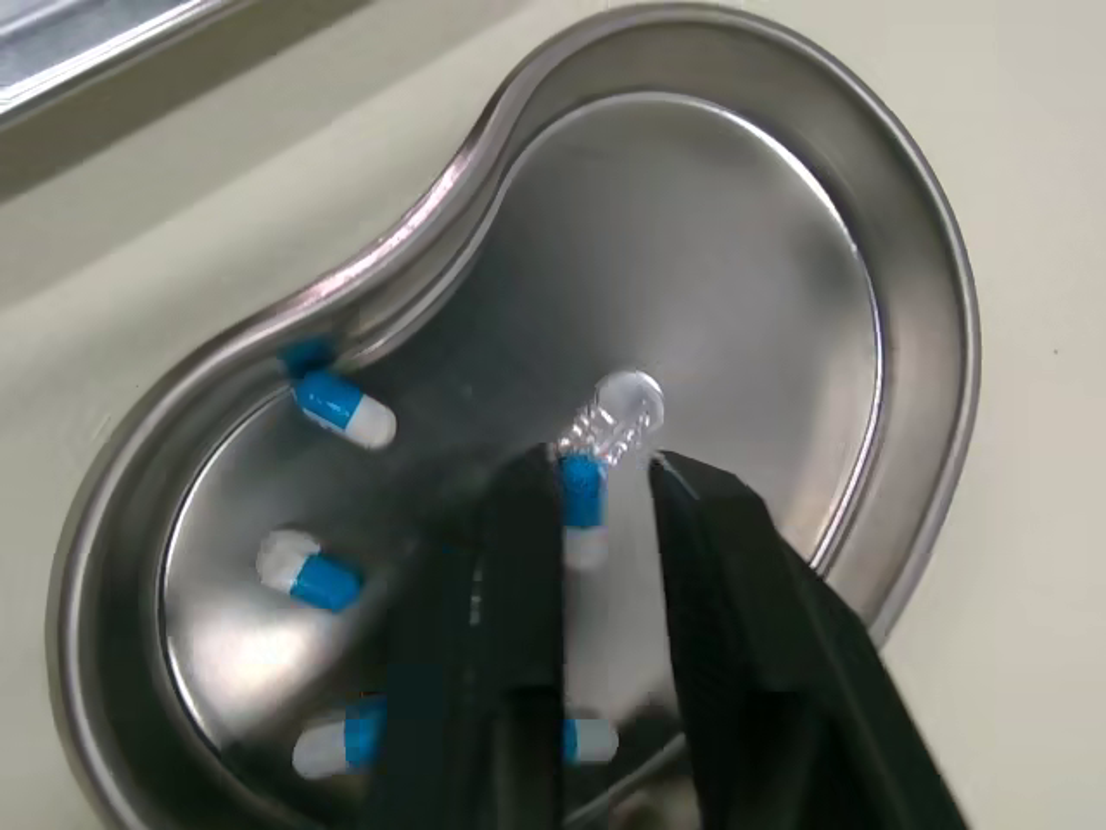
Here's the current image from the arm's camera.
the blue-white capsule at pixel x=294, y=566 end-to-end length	19 millimetres
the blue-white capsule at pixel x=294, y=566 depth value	116 millimetres
